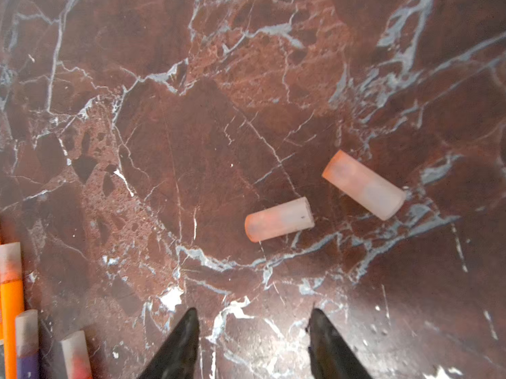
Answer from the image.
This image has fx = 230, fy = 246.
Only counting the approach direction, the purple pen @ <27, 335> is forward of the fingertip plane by 7.6cm.
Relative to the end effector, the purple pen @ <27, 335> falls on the left.
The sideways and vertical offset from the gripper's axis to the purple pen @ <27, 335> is 21.1cm to the left and 12.8cm down.
